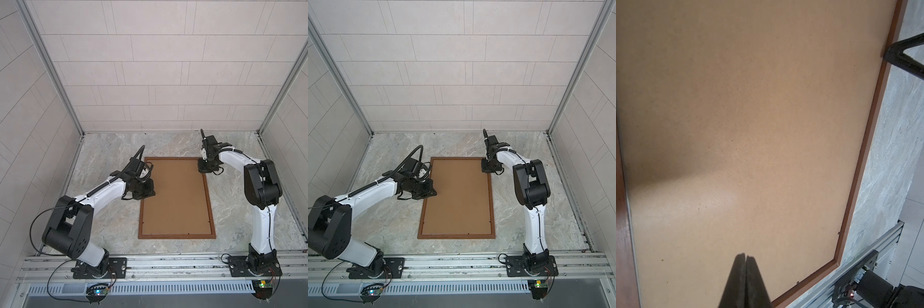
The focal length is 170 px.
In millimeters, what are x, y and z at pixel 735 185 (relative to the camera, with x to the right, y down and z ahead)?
(-32, 27, 149)

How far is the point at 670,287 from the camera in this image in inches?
5.08

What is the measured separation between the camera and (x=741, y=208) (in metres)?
0.16

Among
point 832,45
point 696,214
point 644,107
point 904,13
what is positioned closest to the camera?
point 644,107

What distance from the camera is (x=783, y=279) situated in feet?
0.80

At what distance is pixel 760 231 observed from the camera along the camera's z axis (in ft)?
0.61

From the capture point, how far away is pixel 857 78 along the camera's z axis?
23.8cm

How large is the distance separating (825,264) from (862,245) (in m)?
0.19

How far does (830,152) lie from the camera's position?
0.783 feet

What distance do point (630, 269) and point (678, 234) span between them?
36 millimetres

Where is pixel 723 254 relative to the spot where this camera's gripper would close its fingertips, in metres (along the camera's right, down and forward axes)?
(-0.030, 0.036, 0.068)

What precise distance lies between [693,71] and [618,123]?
5.4cm

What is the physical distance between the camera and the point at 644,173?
10.1cm

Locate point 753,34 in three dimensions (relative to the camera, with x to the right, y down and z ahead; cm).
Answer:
(-1.3, -8.2, 13.0)

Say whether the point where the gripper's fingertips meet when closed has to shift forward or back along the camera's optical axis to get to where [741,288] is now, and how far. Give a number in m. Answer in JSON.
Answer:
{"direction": "back", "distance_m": 0.026}

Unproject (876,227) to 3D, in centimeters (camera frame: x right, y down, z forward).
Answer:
(27.3, 18.3, 49.3)

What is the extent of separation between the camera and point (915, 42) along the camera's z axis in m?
0.25

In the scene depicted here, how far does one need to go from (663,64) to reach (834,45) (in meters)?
0.17

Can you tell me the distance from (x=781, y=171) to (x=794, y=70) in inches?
3.58

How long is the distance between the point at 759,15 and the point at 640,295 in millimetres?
216

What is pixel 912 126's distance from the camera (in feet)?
1.54

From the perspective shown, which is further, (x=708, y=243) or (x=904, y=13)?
(x=904, y=13)

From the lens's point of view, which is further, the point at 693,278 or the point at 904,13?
the point at 904,13

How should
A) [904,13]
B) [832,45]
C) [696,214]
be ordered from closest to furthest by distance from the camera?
[696,214] → [832,45] → [904,13]

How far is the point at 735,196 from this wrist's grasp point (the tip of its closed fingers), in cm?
6.7

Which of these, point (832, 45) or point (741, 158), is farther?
point (832, 45)

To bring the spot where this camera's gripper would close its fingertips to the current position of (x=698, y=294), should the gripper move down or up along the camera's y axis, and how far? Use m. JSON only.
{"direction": "down", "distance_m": 0.070}
